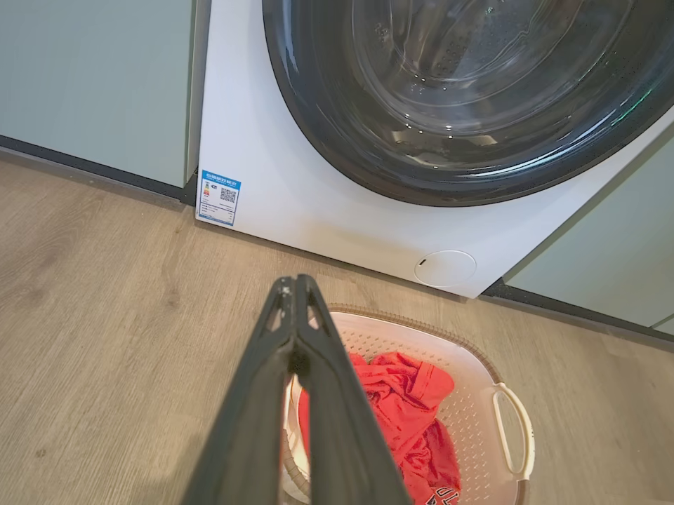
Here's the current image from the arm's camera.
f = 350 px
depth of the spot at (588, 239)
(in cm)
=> 63.9 cm
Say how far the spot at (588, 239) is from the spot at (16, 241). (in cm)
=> 98.6 cm
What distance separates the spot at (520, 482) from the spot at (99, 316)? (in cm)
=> 59.4 cm
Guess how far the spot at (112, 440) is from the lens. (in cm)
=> 40.1 cm
